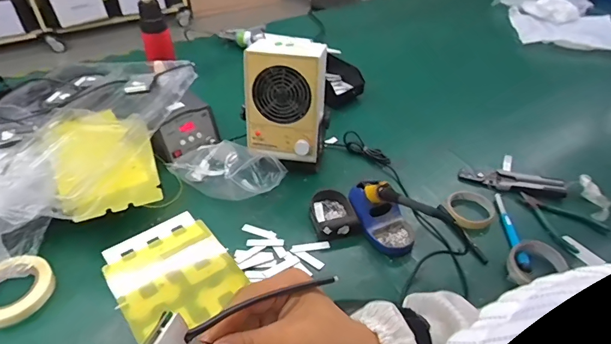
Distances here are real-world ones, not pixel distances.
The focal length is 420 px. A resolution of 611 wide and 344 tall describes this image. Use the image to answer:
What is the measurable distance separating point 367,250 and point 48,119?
26.16 inches

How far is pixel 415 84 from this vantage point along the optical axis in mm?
1468

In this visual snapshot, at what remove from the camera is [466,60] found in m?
1.40

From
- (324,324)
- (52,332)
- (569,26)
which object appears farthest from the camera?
(569,26)

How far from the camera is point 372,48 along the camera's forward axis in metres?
1.47

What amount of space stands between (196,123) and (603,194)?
79.9 cm

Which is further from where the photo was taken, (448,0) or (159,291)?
(448,0)

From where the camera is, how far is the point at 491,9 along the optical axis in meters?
1.47

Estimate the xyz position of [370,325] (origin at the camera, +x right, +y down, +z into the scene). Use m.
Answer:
(0.053, 0.125, 0.342)

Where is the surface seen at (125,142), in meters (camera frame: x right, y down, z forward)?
(-0.333, -0.055, 0.774)

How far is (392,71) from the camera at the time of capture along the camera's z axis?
1471 millimetres

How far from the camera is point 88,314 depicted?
73.9 centimetres

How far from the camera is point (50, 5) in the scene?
239.3 centimetres

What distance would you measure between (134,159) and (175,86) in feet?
0.70

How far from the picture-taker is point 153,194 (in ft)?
2.30

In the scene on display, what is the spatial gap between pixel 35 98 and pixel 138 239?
1.819 ft

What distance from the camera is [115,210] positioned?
67.6cm

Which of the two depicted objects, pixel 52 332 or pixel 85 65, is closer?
pixel 52 332

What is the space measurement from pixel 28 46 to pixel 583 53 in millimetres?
2732

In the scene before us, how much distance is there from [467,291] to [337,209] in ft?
0.84

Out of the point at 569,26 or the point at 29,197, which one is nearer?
the point at 29,197

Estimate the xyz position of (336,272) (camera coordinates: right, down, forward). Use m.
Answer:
(0.051, 0.164, 0.681)

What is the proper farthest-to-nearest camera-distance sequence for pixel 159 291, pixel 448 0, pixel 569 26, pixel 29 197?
pixel 448 0, pixel 569 26, pixel 29 197, pixel 159 291
